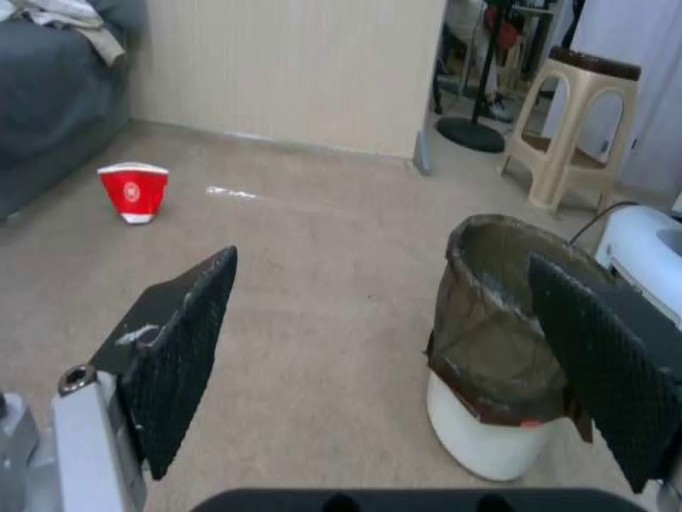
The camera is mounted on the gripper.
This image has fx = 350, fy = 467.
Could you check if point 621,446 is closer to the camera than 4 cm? no
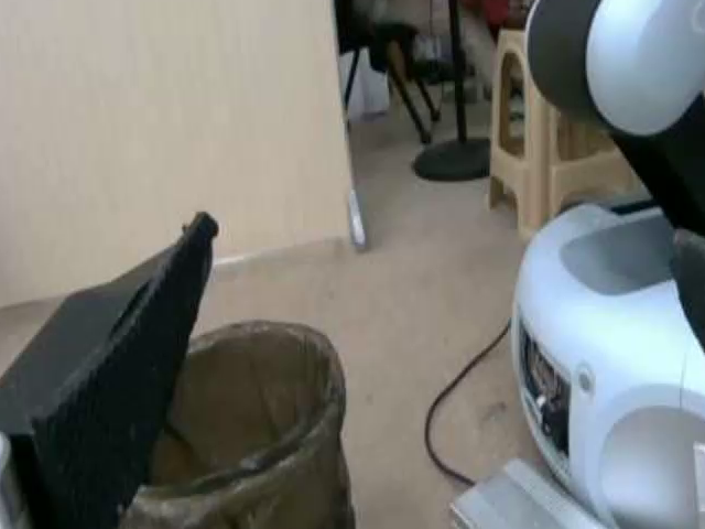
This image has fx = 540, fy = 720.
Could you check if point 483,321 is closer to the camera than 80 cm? no
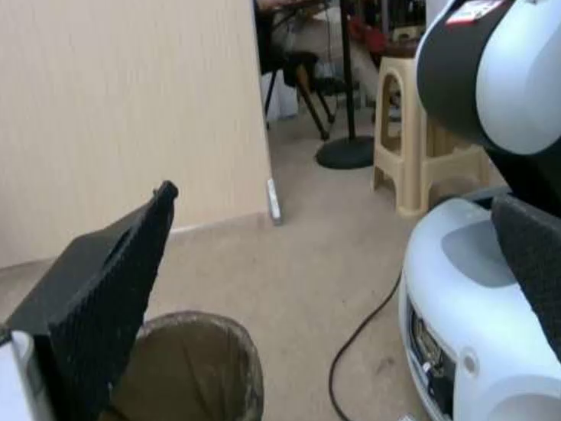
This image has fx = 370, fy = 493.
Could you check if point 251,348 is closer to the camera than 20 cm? no
